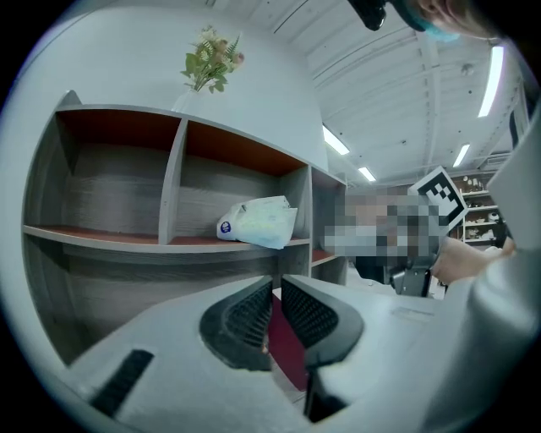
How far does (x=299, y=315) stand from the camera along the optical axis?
2.98 inches

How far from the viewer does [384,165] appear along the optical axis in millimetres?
2896

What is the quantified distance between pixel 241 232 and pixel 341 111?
2488mm

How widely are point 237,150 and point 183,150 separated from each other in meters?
0.118

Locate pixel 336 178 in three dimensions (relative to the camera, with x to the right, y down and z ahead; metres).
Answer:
(0.234, -0.136, 0.436)

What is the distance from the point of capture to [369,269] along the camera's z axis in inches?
6.52

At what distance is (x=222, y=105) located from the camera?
1.046 feet

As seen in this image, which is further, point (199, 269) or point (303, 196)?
point (303, 196)

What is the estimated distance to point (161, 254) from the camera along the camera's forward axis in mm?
221

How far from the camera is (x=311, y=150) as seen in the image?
1.893 ft

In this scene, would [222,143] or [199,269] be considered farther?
[199,269]

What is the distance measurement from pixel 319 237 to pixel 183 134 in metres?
0.582

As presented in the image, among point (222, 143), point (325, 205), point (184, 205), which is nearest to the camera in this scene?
point (222, 143)

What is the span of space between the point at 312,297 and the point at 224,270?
0.300 metres

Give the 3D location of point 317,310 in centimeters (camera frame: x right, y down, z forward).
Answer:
(2.6, 5.6, 6.2)

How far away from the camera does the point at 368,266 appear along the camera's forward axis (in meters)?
0.166

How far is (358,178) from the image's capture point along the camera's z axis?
393.1 centimetres

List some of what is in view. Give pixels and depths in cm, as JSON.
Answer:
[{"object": "pack", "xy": [258, 222], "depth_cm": 21.4}]
